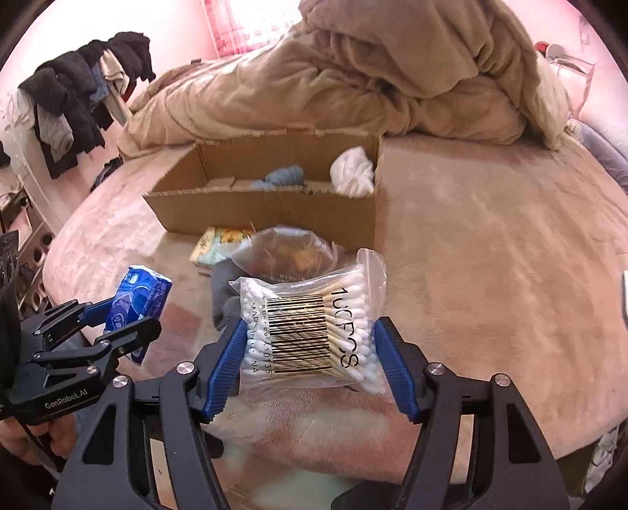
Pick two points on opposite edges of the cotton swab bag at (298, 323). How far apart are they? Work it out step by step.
True size ≈ 6.3 cm
Edges: (246, 324), (375, 322)
Apparent size = √((375 − 246)² + (324 − 322)²) = 129 px
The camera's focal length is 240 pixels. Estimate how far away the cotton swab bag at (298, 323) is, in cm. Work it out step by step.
Depth = focal length × true size / apparent size = 240 × 6.3 / 129 = 11.7 cm
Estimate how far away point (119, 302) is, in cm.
15.0
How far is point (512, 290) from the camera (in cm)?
15.9
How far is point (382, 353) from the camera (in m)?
0.098
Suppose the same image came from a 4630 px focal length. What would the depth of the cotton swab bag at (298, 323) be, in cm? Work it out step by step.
Depth = focal length × true size / apparent size = 4630 × 6.3 / 129 = 226.1 cm
